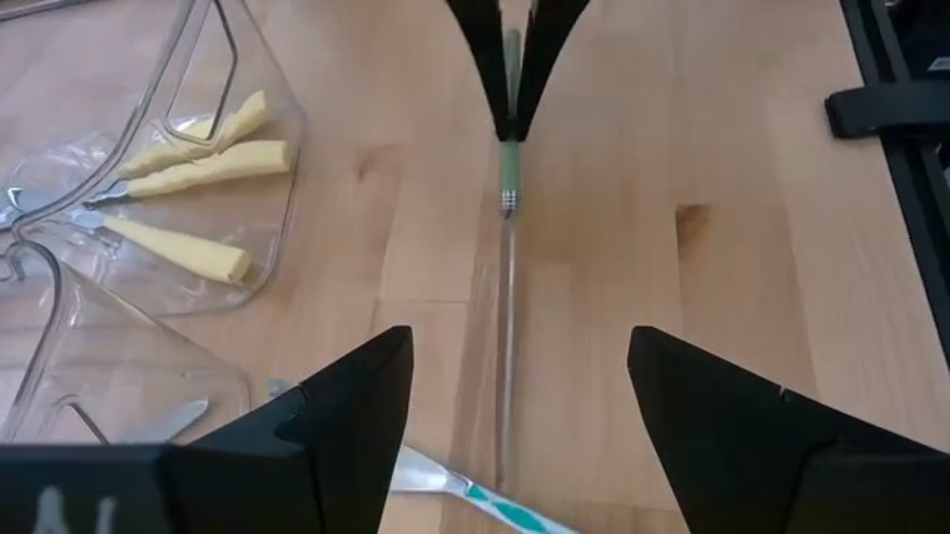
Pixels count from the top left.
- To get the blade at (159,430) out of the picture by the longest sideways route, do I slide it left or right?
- right
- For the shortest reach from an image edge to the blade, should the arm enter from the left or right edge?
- left
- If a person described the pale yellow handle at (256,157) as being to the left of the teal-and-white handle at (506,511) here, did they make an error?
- no
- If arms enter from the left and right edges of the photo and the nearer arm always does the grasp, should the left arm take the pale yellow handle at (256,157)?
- yes
